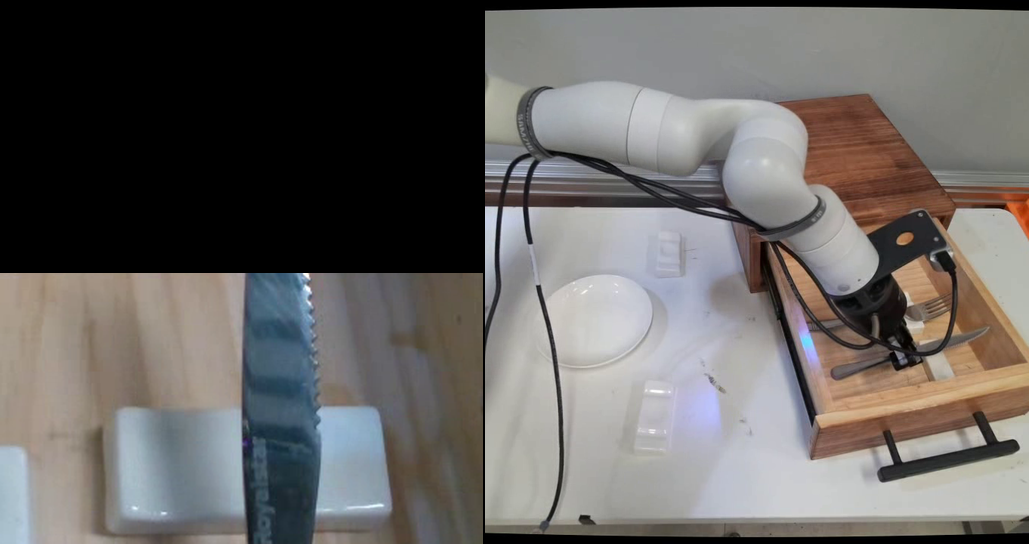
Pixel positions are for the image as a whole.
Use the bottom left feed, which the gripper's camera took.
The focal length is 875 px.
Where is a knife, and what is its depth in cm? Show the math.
Pixel: (282, 407)
Opposite edges: (242, 349), (315, 349)
Apparent span = 315 - 242 = 73 px
Real span ≈ 1.4 cm
Depth = focal length · real span / apparent span = 875 · 1.4 / 73 = 16.8 cm
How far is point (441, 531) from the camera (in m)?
0.24
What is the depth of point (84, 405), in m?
0.25
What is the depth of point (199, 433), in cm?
23.3
